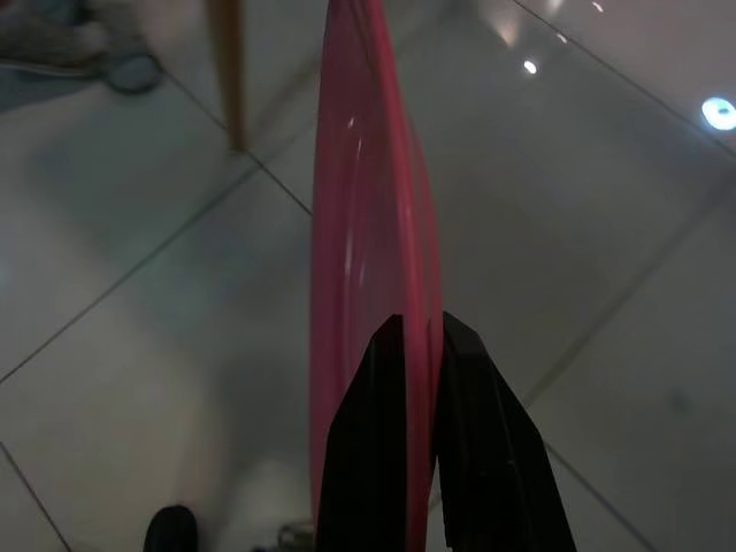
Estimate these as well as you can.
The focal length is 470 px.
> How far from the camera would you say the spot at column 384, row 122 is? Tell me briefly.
The spot at column 384, row 122 sits about 7.6 centimeters away.
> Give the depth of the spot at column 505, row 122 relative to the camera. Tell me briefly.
The camera is 84.4 centimeters from the spot at column 505, row 122.
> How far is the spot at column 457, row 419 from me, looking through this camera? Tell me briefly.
Approximately 7.1 centimeters.
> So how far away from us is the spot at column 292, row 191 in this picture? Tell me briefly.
84.0 centimeters from the camera.
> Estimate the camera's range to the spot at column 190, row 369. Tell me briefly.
That's 77.9 centimeters.
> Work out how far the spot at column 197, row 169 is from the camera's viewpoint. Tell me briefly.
I'd estimate 85.4 centimeters.
